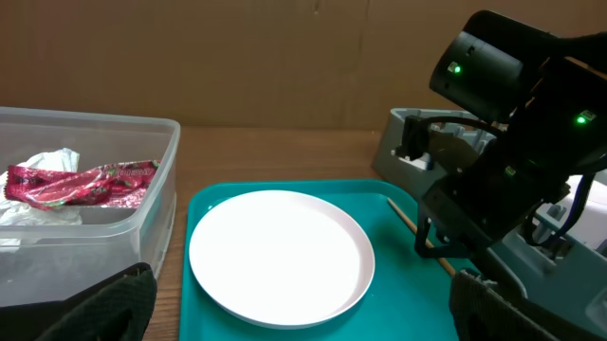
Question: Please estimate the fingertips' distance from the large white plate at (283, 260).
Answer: approx. 234 millimetres

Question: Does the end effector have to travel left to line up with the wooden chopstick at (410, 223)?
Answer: no

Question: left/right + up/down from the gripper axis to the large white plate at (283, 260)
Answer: left 22 millimetres and down 151 millimetres

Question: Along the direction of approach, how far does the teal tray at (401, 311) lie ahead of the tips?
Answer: approx. 133 millimetres

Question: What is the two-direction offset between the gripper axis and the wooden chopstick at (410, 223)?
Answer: right 141 millimetres and down 169 millimetres

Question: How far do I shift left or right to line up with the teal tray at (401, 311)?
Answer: right 93 millimetres

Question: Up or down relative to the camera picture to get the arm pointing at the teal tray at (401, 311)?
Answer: down

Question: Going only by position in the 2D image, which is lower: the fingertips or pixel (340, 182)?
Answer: the fingertips

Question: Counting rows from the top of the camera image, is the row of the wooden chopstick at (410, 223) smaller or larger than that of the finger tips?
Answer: smaller

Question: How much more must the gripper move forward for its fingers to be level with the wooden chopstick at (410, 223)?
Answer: approx. 267 millimetres

